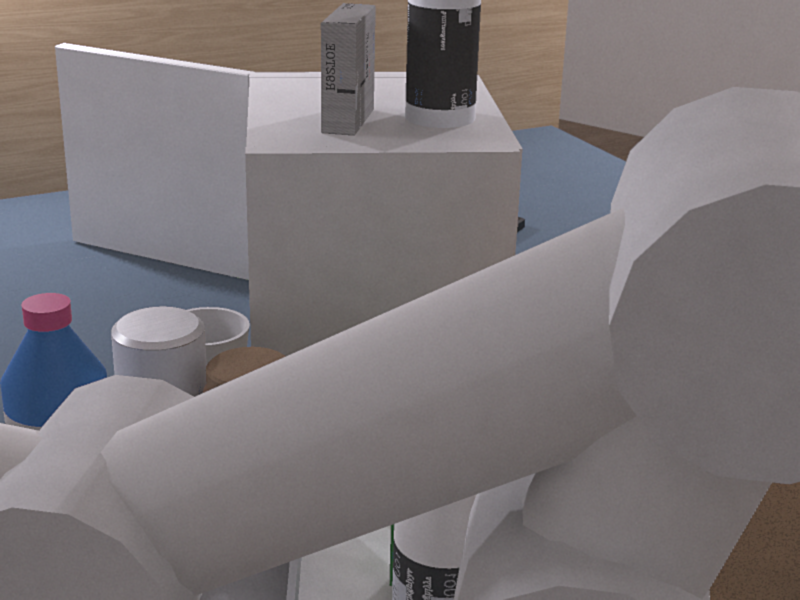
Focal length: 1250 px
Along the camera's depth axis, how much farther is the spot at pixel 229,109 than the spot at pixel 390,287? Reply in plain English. That's about 0.18 m.
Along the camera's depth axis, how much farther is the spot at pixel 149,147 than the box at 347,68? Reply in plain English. That's about 0.27 m.
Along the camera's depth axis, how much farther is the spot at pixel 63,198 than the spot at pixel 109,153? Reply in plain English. That's about 0.19 m.
